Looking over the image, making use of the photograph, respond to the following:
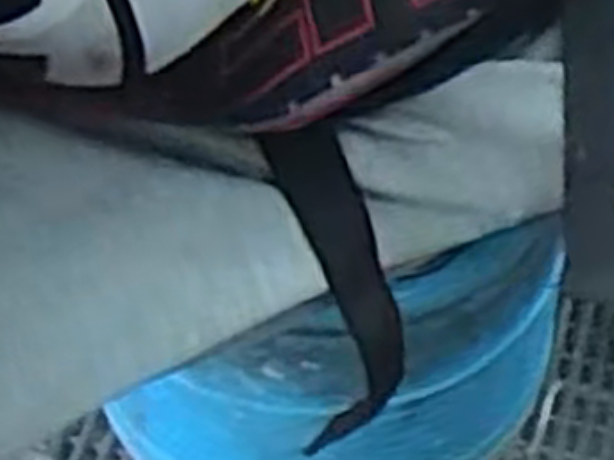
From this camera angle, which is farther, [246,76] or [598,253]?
[598,253]

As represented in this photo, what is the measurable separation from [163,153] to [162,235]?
0.079 feet

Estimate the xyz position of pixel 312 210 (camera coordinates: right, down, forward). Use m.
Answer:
(0.002, -0.006, 0.445)

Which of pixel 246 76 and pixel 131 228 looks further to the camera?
pixel 131 228

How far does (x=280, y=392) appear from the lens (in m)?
0.600

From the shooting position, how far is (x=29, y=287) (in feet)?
1.249

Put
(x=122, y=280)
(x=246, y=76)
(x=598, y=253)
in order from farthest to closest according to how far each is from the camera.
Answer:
(x=598, y=253), (x=122, y=280), (x=246, y=76)

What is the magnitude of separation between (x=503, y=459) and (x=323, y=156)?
33.4 cm

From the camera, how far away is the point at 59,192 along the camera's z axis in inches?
15.13

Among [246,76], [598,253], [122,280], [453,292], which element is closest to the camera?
[246,76]

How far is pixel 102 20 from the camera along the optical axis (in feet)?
1.041

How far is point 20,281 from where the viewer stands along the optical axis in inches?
14.90

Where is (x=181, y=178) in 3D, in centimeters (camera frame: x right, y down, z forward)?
(-3.6, -1.5, 41.1)

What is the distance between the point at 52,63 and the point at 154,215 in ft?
0.318

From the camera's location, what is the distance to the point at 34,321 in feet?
1.256

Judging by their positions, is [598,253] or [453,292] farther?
[453,292]

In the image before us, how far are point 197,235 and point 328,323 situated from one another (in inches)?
5.74

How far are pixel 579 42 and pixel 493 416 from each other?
0.286 m

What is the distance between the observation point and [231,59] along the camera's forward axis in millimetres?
348

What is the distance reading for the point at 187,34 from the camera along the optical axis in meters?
0.334

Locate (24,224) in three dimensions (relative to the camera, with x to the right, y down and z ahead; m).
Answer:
(-0.074, -0.001, 0.377)

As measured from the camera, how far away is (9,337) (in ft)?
1.236

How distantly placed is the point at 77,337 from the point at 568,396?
0.412m
